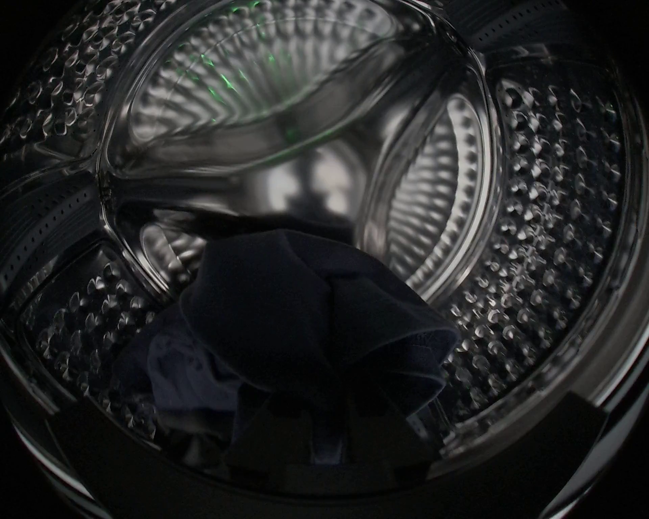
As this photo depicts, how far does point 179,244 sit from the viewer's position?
16.7 centimetres

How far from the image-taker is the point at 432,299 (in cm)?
24.5

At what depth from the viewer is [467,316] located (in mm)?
199

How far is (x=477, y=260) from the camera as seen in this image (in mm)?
204

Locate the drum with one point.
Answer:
(542, 202)

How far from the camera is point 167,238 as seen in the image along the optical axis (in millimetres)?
160

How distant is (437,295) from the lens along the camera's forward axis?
24.3 cm
